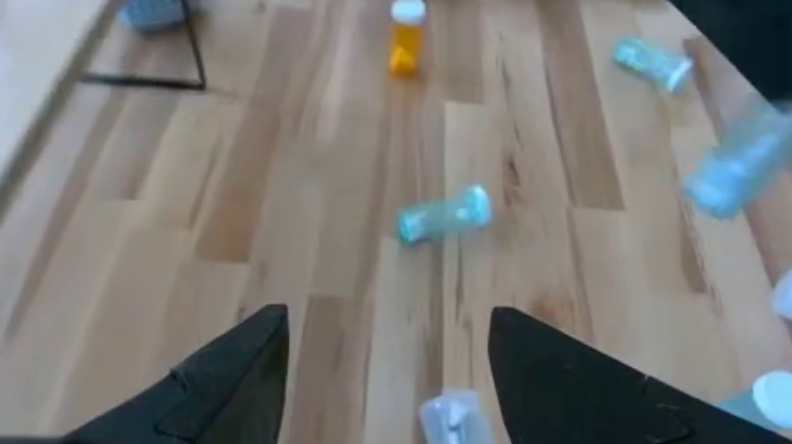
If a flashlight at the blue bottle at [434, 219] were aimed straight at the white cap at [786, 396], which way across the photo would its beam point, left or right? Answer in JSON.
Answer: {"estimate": "right"}
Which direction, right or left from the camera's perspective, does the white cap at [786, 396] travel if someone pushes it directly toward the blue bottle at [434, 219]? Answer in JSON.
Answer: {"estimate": "left"}
